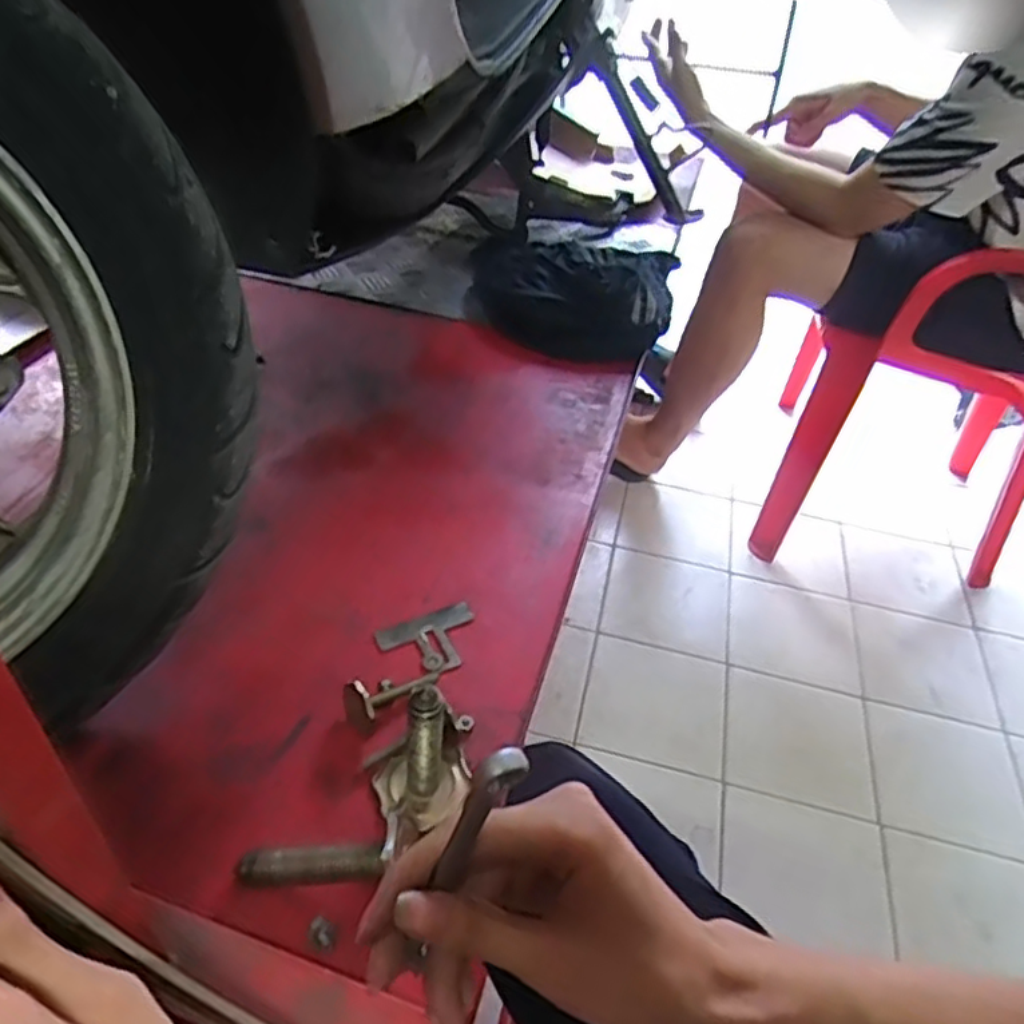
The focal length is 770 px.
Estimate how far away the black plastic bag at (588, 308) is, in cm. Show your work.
Opposite edges: (470, 289), (670, 313)
Actual size ≈ 24.2 cm
Size in the image = sqrt((670 - 470)^2 + (313 - 289)^2) = 201 px
Depth = focal length * actual size / size in the image = 770 * 24.2 / 201 = 92.7 cm
